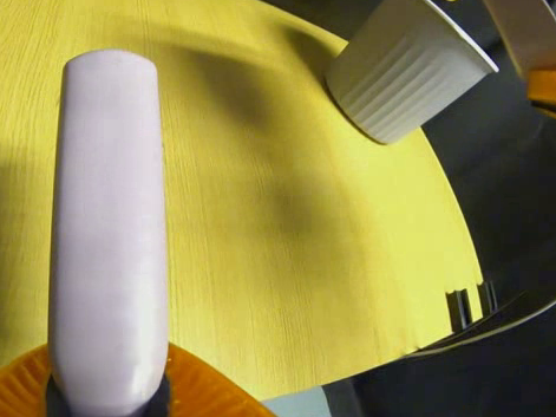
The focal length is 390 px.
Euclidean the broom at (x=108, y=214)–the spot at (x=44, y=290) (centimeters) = 16.2
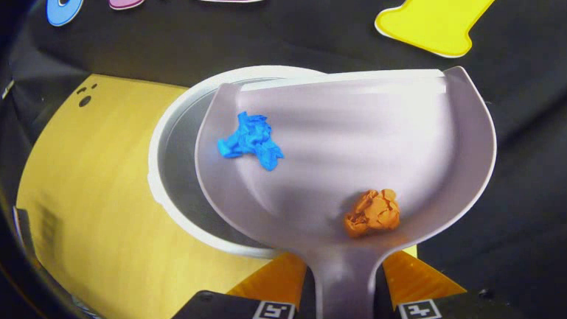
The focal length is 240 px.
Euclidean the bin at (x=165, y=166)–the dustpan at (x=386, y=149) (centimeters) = 16.7
